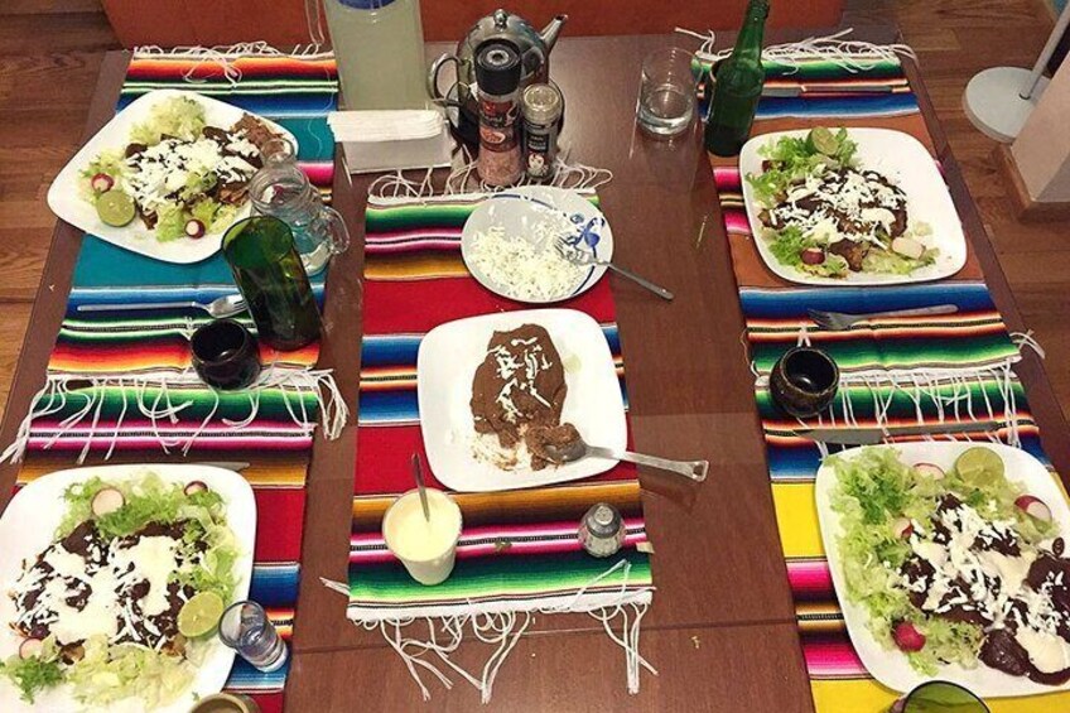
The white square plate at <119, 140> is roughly 0.8 ft across.
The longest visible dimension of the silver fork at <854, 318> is 0.6 ft.
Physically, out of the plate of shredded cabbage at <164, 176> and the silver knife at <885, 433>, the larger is the plate of shredded cabbage.
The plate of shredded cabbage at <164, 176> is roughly 0.7 ft across.
